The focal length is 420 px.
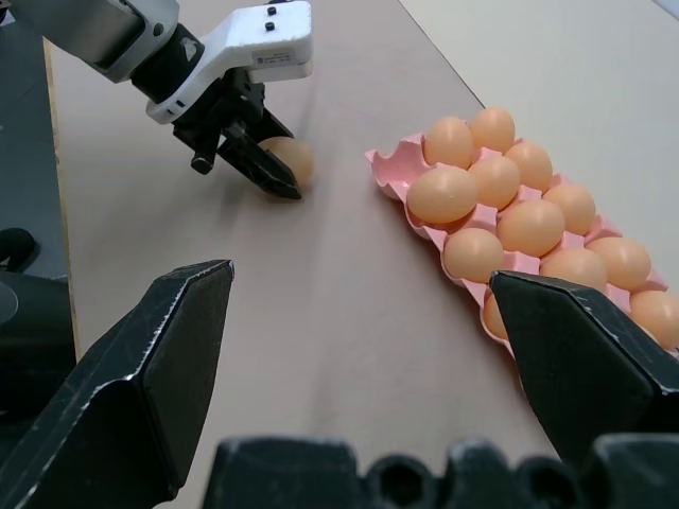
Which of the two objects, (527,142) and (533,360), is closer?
(533,360)

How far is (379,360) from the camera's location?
0.881ft

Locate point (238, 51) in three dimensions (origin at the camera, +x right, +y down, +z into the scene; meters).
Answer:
(-0.053, -0.113, 0.234)

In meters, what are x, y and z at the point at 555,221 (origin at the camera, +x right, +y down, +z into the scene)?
(0.150, -0.022, 0.282)

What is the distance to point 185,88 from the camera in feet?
0.805

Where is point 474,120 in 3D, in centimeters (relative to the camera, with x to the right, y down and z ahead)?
(11.9, -11.2, 35.1)

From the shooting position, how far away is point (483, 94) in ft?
1.416

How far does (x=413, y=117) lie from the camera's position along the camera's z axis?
15.75 inches

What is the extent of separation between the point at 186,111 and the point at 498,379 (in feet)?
0.861

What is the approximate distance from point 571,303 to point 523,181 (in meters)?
0.275

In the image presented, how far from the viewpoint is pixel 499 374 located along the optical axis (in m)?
0.274

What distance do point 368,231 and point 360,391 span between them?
0.122 meters

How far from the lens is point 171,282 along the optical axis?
0.242 ft

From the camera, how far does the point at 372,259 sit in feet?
1.016

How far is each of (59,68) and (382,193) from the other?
0.318m

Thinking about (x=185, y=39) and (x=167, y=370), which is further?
(x=185, y=39)

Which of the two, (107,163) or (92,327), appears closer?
(92,327)

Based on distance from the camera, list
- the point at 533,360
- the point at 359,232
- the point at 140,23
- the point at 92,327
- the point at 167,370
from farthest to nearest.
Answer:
the point at 359,232
the point at 92,327
the point at 140,23
the point at 533,360
the point at 167,370

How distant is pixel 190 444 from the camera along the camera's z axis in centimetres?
7.2

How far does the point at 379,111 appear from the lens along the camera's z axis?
1.306 ft

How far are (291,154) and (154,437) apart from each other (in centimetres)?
26.8

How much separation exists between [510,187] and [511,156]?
3.5 centimetres

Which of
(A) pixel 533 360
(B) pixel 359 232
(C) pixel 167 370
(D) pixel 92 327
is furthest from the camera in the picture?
(B) pixel 359 232
